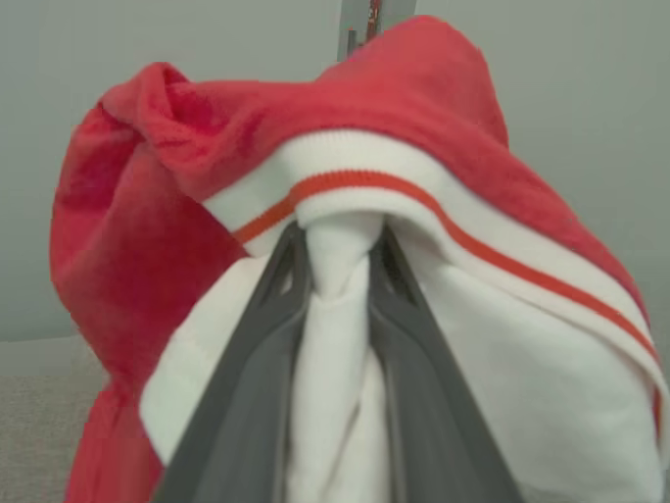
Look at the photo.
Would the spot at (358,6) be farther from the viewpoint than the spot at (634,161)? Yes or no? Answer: No
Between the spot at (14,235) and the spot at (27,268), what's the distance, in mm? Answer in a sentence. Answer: A string stretched from the spot at (14,235) to the spot at (27,268) would measure 43 mm.
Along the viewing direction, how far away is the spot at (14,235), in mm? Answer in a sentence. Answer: The spot at (14,235) appears at a camera distance of 501 mm.
